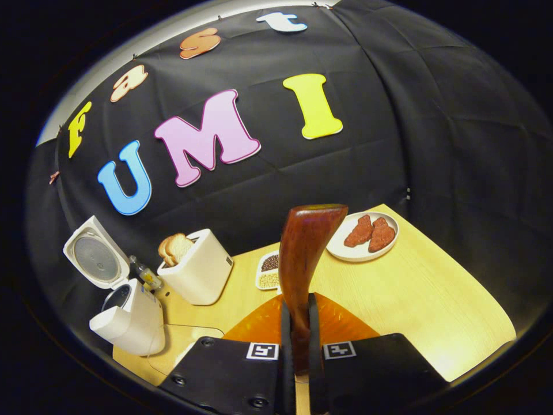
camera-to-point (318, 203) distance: 67.7 cm.
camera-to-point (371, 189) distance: 66.9 cm.
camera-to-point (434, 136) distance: 44.4 cm.
